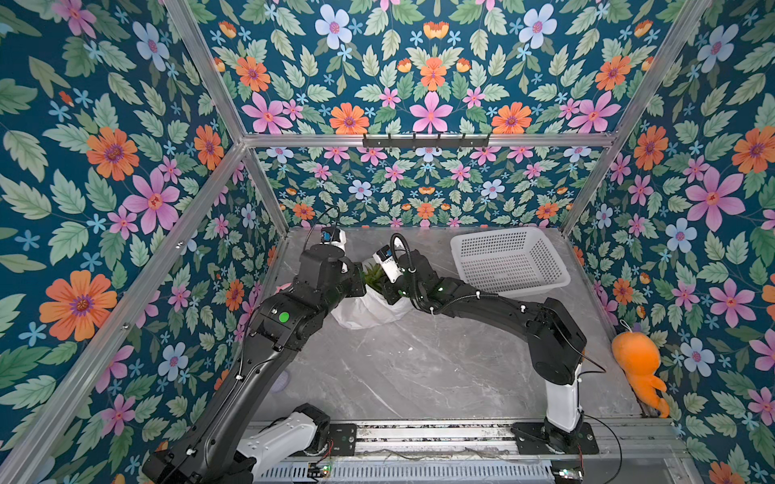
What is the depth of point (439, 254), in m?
1.16
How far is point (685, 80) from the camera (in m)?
0.73
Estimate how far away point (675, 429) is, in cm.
77.1
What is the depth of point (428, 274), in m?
0.67
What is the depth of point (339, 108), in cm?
87.9
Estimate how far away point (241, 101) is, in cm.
86.4
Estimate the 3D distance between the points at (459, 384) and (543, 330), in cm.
43.6
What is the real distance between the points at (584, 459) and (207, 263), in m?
1.11
